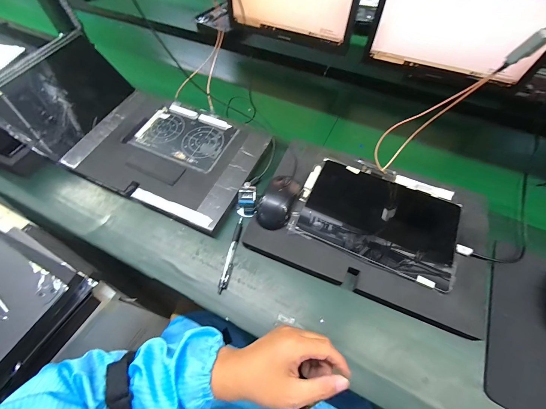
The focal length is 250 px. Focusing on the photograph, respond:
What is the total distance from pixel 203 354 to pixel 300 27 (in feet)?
2.549

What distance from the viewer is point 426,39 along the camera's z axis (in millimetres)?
577

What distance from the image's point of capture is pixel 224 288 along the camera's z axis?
0.417 metres

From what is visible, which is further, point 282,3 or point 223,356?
point 282,3

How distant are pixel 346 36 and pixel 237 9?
1.028 ft

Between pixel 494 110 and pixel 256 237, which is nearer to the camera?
pixel 256 237

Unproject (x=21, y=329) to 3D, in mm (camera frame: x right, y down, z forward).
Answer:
(-388, 194, 385)

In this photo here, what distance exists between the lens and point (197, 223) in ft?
1.480

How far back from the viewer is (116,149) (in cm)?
52.6

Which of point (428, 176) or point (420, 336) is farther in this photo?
point (428, 176)

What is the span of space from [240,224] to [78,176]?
36.1 centimetres

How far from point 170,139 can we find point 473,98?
87.3 centimetres

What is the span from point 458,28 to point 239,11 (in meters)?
0.542

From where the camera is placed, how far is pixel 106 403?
0.277 meters

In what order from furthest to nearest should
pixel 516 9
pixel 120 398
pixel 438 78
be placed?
1. pixel 438 78
2. pixel 516 9
3. pixel 120 398

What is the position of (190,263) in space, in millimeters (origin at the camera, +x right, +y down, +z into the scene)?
(-145, 104, 439)

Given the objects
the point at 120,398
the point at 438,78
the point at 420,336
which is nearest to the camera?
the point at 120,398

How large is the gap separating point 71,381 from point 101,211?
303mm

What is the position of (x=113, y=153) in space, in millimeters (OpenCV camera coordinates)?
(-335, -107, 523)

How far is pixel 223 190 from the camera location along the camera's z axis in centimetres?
48.4

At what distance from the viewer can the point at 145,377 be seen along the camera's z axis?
283 mm

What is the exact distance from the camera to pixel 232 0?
2.239 ft

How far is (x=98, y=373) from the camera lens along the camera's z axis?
0.960 feet
